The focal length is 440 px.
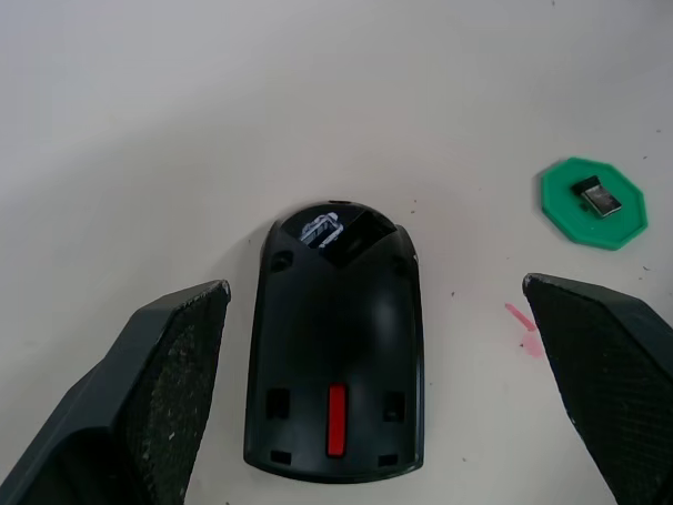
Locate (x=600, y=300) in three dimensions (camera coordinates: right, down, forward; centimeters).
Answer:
(4.6, 0.8, 7.5)

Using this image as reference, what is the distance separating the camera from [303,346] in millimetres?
144

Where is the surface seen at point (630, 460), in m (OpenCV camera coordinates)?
(0.046, 0.032, 0.068)

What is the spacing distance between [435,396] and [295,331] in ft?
0.18

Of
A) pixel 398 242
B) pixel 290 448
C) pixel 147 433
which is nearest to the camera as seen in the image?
pixel 147 433

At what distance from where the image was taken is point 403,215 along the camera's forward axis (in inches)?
7.51

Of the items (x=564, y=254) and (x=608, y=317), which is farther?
(x=564, y=254)

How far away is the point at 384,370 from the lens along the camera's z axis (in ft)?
0.46

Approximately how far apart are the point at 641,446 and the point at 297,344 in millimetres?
98

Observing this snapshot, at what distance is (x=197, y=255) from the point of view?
177mm

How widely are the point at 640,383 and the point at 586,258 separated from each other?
0.444ft

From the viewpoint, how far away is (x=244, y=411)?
0.494 feet

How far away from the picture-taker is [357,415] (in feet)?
0.44

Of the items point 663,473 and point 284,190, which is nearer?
point 663,473

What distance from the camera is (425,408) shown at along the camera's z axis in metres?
0.15

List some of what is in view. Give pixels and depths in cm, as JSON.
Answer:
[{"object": "tiny dark receiver", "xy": [596, 197], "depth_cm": 19.3}]

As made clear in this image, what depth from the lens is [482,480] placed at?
141 mm

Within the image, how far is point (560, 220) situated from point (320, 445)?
5.41 inches
